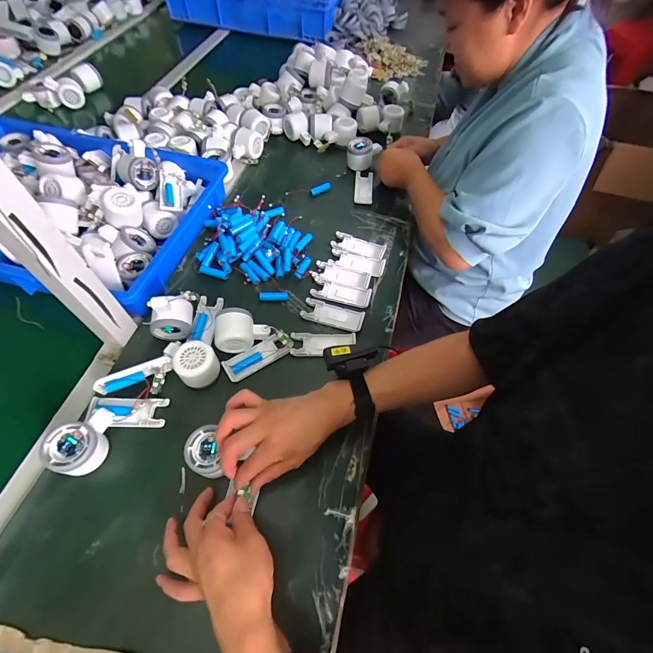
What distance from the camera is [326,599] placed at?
39.6 centimetres

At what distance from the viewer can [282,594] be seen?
0.40 meters

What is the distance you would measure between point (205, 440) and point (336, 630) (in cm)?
26.0

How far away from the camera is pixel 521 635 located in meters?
0.25

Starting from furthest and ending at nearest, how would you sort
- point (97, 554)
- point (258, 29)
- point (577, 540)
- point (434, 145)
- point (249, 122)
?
1. point (258, 29)
2. point (249, 122)
3. point (434, 145)
4. point (97, 554)
5. point (577, 540)

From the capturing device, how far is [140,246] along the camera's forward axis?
1.944 ft

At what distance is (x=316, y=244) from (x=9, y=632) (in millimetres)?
669

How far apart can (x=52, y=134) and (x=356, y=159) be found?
664 millimetres

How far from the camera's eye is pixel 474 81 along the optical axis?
581 mm

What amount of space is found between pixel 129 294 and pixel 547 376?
0.54 m

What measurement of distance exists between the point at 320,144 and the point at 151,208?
0.44 m

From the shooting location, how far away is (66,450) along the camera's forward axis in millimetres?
418

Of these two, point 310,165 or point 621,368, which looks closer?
point 621,368

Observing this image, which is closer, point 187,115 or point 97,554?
point 97,554

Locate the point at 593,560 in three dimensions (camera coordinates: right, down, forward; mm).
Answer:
(165, 145, 212)

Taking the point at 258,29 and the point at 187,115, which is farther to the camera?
the point at 258,29

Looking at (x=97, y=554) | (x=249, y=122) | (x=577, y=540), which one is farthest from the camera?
(x=249, y=122)

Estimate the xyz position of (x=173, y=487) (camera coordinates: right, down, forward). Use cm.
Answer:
(-20.1, 21.2, 45.0)

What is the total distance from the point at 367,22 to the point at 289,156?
742 mm

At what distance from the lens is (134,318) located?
1.849ft

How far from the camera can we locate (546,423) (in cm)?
27.6

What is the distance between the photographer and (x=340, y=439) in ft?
1.59

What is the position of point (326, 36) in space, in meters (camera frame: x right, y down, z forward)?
(-0.001, -1.011, 1.195)
